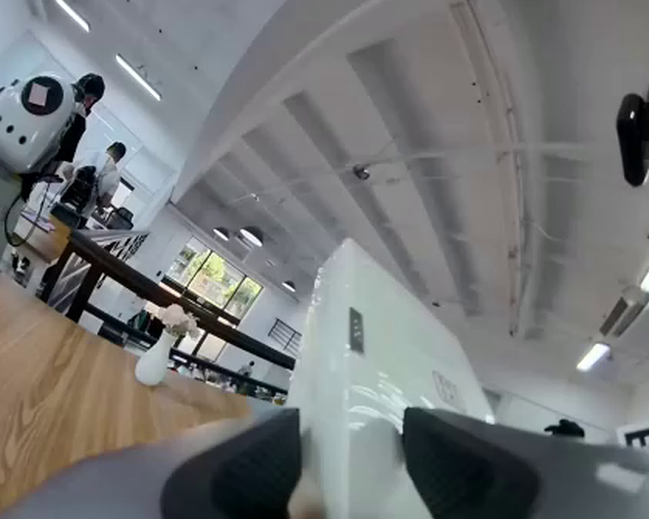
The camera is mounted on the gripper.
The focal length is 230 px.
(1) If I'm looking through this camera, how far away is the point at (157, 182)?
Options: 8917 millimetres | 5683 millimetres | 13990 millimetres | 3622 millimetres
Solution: 3622 millimetres
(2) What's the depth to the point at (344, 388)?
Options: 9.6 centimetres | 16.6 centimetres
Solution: 9.6 centimetres
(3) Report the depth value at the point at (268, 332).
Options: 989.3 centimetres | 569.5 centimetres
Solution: 569.5 centimetres
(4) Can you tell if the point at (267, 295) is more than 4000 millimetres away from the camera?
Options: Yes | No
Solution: Yes
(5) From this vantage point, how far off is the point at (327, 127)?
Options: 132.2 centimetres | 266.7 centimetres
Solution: 266.7 centimetres
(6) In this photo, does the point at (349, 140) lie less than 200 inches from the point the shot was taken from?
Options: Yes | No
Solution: Yes
